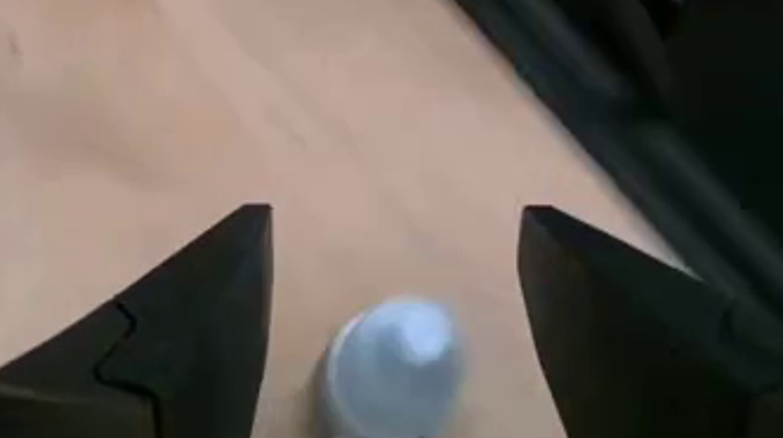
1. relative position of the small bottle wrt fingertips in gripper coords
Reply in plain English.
Head 0.003 metres left, 0.005 metres down and 0.020 metres back.
